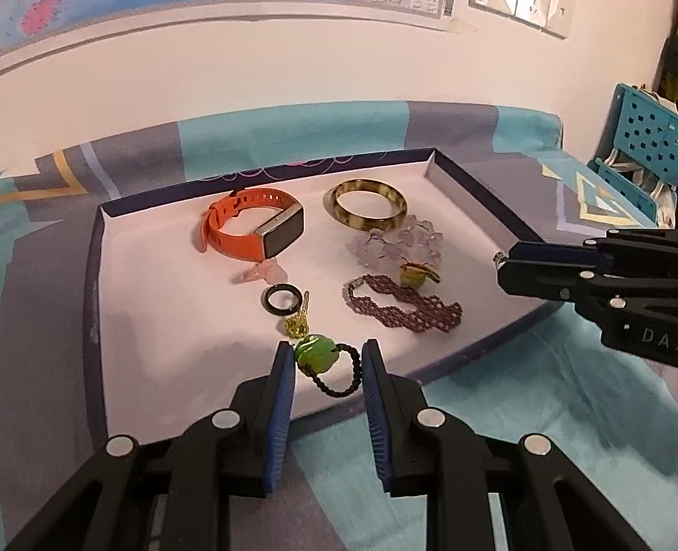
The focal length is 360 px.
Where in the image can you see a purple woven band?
(402, 308)

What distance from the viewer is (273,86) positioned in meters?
0.304

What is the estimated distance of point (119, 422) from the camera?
0.136 meters

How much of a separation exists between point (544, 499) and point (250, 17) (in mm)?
355

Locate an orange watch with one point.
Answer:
(254, 230)

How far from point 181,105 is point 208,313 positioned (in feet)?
0.678

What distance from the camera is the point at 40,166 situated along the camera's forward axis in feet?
0.727

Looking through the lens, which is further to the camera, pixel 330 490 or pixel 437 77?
pixel 437 77

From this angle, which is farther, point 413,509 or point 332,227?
point 332,227

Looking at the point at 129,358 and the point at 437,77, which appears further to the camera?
the point at 437,77

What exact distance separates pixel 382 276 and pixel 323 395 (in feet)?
0.299

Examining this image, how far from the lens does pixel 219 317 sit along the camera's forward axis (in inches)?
7.57

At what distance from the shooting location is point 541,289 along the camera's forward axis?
150mm

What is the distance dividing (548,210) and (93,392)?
0.403 meters

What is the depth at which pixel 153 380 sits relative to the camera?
0.159 metres

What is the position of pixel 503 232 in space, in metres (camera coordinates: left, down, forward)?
(-0.135, -0.034, 0.267)

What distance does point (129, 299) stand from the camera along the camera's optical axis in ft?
0.622

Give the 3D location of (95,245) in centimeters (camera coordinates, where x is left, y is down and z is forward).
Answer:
(15.4, -1.8, 18.6)

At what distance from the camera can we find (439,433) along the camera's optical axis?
7.2cm

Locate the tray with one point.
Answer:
[96,293]
